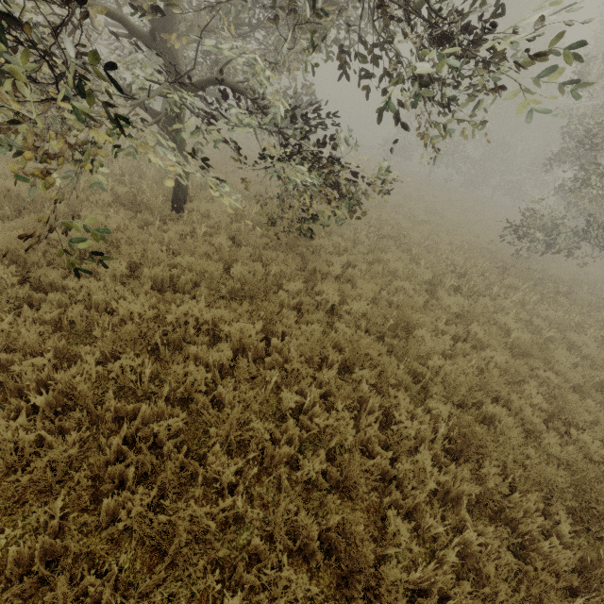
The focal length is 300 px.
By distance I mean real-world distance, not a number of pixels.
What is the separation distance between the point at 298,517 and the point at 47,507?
2.37 meters

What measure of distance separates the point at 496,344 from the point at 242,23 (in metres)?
10.1

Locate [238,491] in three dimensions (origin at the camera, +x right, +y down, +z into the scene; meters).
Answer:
(-0.69, 2.04, 3.25)

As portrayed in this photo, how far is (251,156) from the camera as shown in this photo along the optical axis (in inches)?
614

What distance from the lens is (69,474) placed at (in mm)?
3080

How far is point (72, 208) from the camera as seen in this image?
715cm

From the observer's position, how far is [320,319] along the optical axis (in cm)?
618

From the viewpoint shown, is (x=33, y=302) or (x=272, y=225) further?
(x=272, y=225)

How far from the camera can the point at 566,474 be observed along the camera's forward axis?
434cm

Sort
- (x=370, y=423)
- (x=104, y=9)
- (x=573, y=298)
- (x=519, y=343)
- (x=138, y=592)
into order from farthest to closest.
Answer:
(x=573, y=298) → (x=519, y=343) → (x=370, y=423) → (x=104, y=9) → (x=138, y=592)

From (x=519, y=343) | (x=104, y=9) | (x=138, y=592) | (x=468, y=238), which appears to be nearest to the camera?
(x=138, y=592)

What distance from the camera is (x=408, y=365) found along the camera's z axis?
228 inches

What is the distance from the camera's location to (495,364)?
638 centimetres

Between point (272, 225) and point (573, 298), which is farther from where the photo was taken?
point (573, 298)

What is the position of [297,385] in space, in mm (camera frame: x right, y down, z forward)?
(-66, 1305, 4719)

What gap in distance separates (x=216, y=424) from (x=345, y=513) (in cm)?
182

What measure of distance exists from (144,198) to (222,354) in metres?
5.45

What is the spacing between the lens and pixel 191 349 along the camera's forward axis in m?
4.52

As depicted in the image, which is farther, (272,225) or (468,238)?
(468,238)

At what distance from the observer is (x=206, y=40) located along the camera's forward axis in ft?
14.2

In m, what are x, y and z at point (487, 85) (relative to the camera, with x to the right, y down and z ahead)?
(2.03, -2.37, 3.30)

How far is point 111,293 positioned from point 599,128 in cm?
1475
